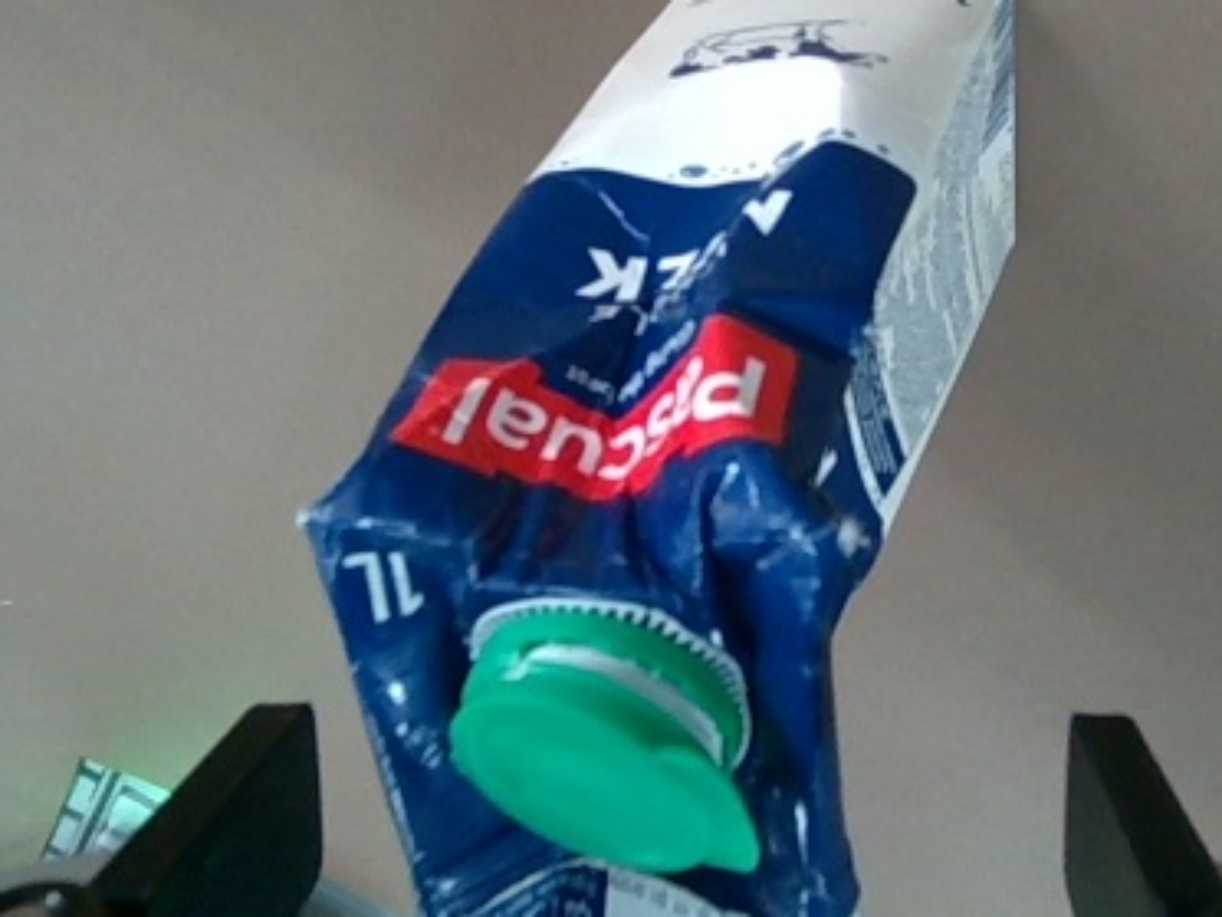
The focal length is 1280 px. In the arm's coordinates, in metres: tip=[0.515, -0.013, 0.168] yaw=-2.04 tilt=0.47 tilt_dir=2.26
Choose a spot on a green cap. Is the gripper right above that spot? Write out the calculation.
Green cap: pixel (602, 728)
Where the gripper would land: (705, 744)
Offset right in the picture ≈ -0.003 m
Offset up in the picture ≈ 0.034 m
Picture right, in the arm's axes = (cos(yaw), sin(yaw)) = (cos(-2.04), sin(-2.04)) = (-0.452, -0.892)
Picture up, in the arm's axes = (-sin(yaw), cos(yaw)) = (0.892, -0.452)
Move = offset right × picture right + offset up × picture up = -0.003 × (-0.452, -0.892) + 0.034 × (0.892, -0.452) = (0.032, -0.013) m
New position = tip + move = (0.515, -0.013) + (0.032, -0.013) = (0.547, -0.026) m
Length of the move = √(0.032² + (-0.013)²) = 0.035 m
Lined up (within 0.02 m)? 0.035 ≥ 0.02, so no
